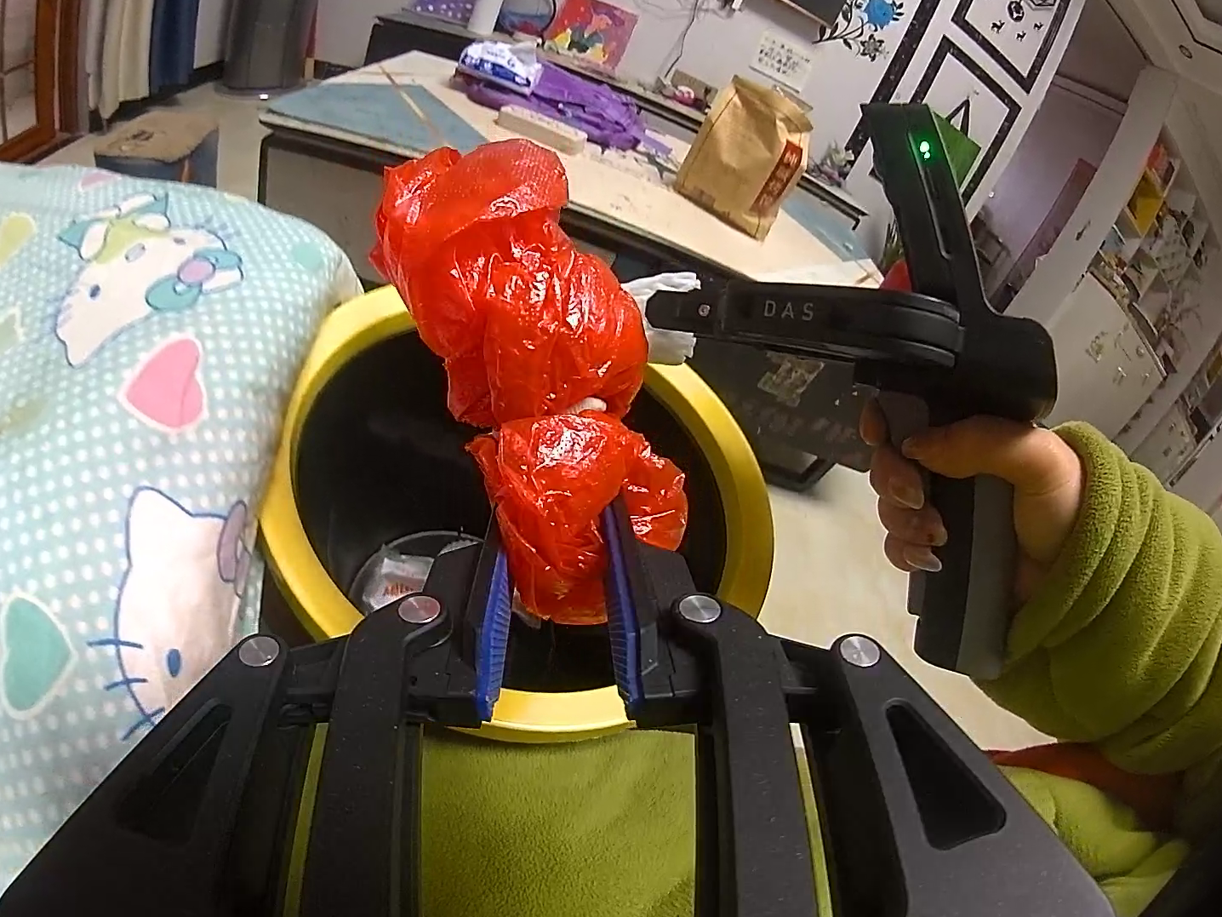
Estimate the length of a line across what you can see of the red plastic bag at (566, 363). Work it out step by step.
Physical span ≈ 5.1 cm
Edges: (453, 414), (643, 330)
Span in the image = sqrt((643 - 453)^2 + (414 - 330)^2) = 208 px
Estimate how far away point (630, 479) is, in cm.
12.0
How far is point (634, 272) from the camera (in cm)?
75.0
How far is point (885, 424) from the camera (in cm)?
16.8
